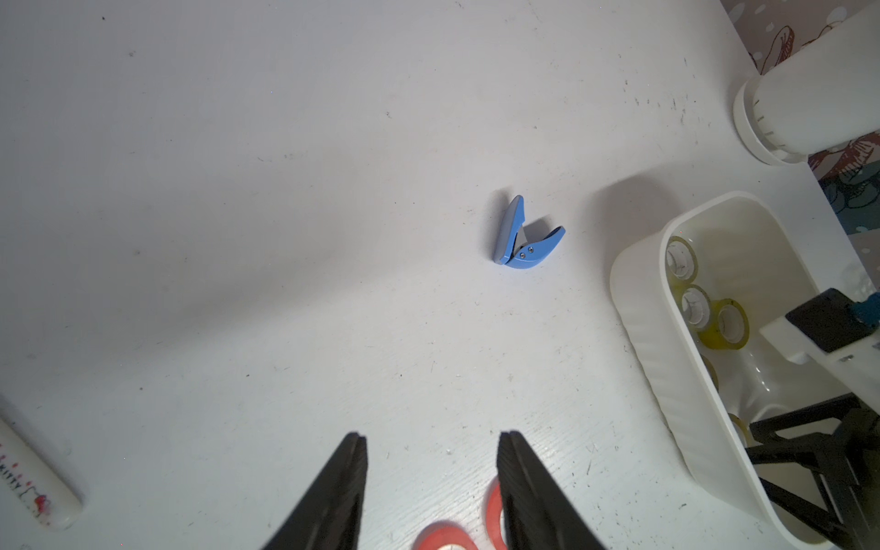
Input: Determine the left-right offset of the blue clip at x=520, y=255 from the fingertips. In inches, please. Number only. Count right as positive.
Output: 2.8
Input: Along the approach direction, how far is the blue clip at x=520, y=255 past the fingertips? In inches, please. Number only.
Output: 6.7
